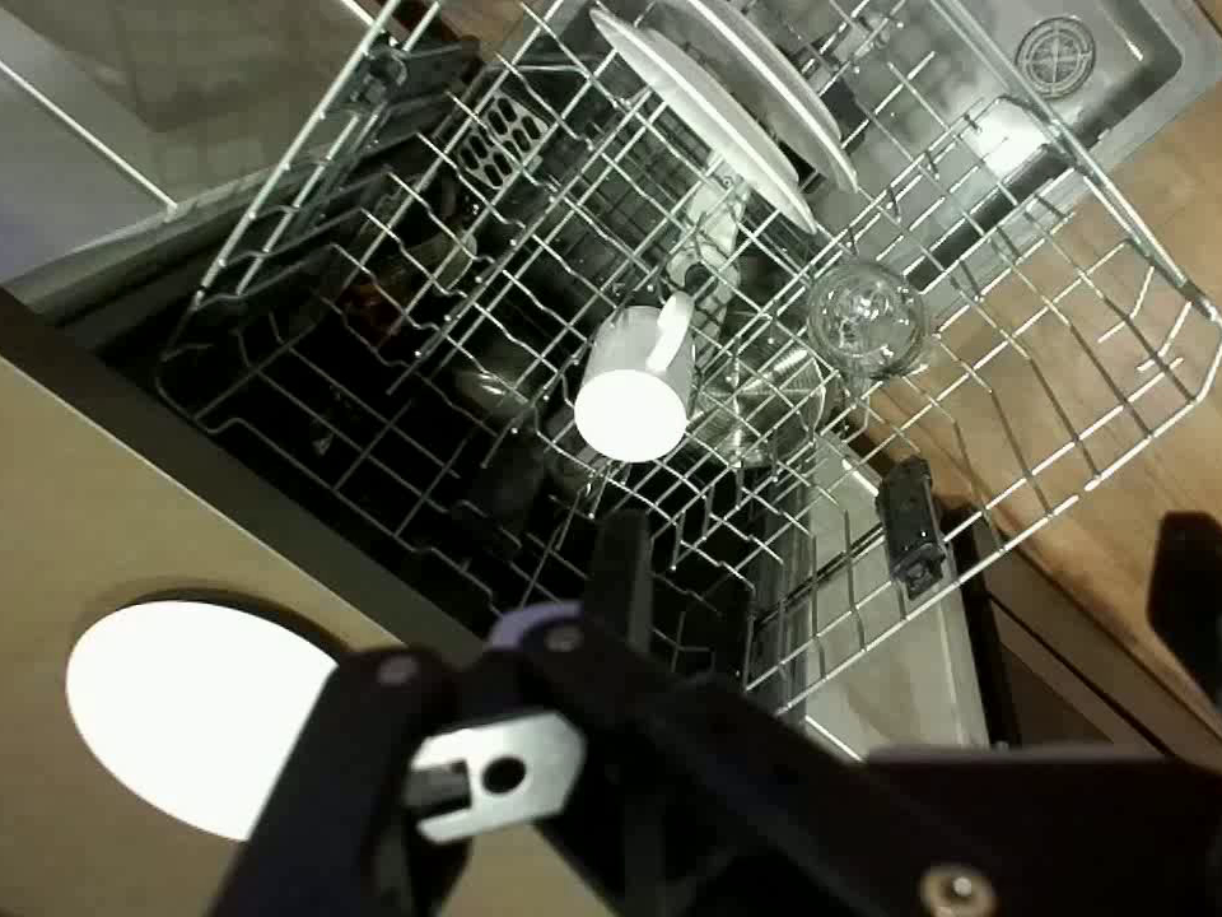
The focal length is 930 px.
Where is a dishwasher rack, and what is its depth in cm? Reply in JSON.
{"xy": [503, 205], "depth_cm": 76.5}
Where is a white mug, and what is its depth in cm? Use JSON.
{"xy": [639, 367], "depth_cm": 66.3}
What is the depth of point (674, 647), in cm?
85.7
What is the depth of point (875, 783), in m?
0.082
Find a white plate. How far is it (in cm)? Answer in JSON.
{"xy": [690, 91], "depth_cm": 51.7}
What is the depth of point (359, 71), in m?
0.536
